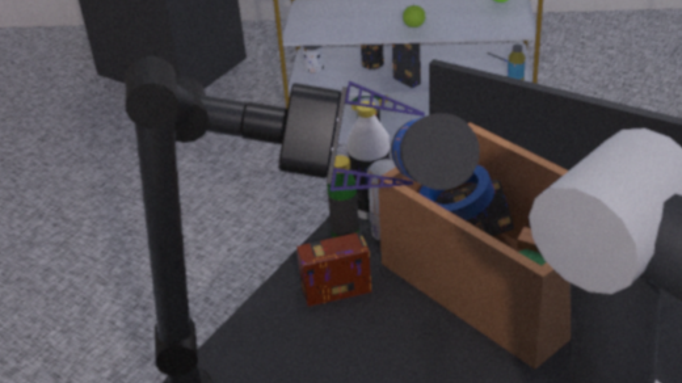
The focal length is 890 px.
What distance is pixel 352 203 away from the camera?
1.416m

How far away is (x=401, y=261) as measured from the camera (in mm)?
1364

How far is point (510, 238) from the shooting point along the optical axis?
1438 millimetres

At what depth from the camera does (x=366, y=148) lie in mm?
1415

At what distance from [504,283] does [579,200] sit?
0.427 metres

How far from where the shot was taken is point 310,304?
1.345m

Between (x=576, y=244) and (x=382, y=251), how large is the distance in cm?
60.4

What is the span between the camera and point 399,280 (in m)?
1.381

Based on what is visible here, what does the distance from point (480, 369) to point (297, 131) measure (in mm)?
450

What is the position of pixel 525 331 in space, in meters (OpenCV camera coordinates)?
(0.246, 0.186, 1.204)

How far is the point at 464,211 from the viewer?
126.7 centimetres

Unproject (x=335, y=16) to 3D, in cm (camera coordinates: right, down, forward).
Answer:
(-1.8, -55.6, 280.8)

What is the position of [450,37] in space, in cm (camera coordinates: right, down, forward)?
(32.6, -45.9, 264.5)

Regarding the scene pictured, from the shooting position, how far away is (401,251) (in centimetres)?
135.0

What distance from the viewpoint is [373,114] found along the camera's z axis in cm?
140.1
